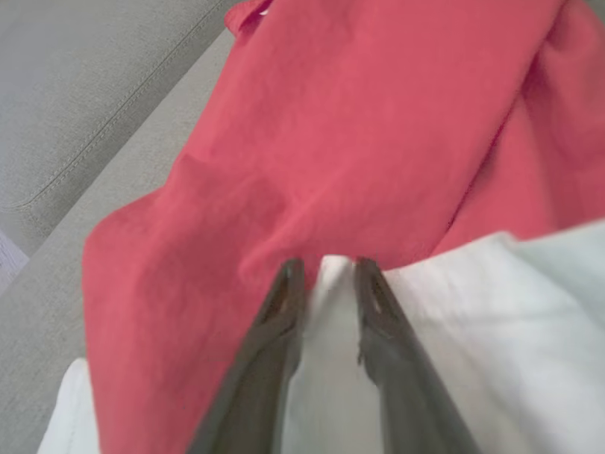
Is the spot at 526,250 or is the spot at 171,25 the farther one from the camera?
=> the spot at 171,25
The spot at 110,352 to the spot at 530,187, how far in centimetres?
=> 11.5 cm
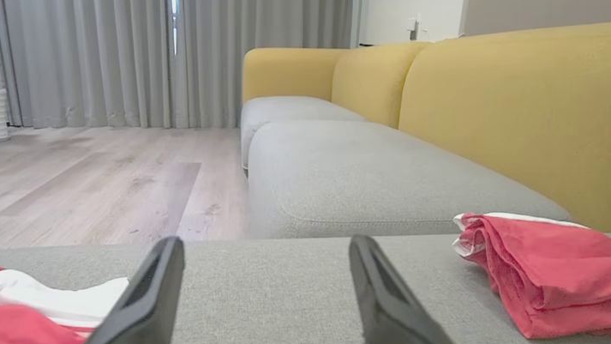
Is the spot at 244,75 or is the spot at 201,229 the farther one from the camera?
=> the spot at 244,75
The spot at 244,75 to the spot at 201,229, how far in centimetres?
=> 169.5 cm
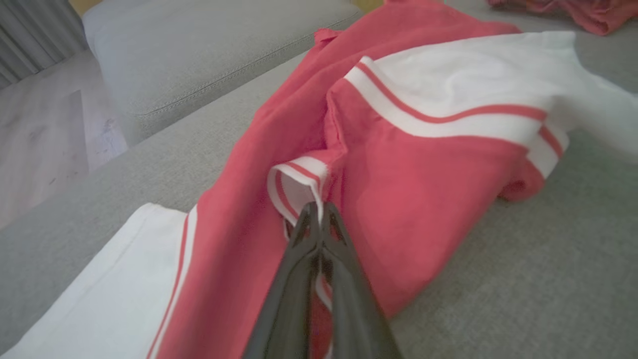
Is the spot at 417,232 or is the spot at 228,34 the farther one from the camera?
=> the spot at 228,34
The spot at 106,290 to the spot at 422,303, how far in centimetres?
=> 15.6 cm
